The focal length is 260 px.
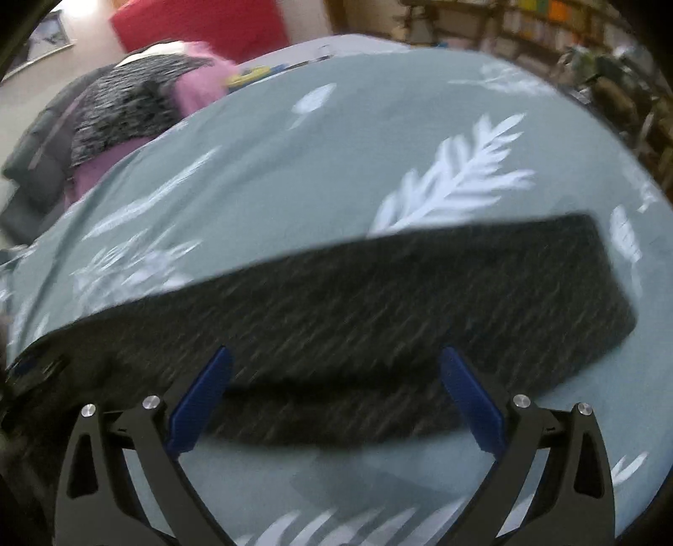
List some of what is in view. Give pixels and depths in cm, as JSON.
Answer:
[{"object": "sheet", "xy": [274, 167], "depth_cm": 22.8}]

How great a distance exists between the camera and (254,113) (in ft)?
0.938

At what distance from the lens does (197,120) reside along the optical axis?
1.033 feet

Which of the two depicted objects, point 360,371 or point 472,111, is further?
point 472,111

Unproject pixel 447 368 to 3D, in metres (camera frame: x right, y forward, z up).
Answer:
(0.049, 0.099, -0.041)

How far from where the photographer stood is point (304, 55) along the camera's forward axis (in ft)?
3.702

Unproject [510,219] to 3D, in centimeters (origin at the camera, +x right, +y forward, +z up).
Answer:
(12.3, 14.8, 3.8)

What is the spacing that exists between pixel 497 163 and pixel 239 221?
22.9 cm

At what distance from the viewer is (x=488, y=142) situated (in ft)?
0.639

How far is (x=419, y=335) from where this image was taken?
12.5 centimetres

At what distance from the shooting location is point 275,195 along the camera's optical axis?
20.7cm

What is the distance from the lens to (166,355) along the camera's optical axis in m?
0.150

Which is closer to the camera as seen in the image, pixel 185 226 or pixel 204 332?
pixel 204 332

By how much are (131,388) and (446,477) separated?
0.722ft

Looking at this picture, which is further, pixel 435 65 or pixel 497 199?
pixel 435 65

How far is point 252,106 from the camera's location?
29.4 cm

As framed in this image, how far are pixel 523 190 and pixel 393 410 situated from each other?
188 millimetres

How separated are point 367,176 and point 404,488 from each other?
21.1 centimetres
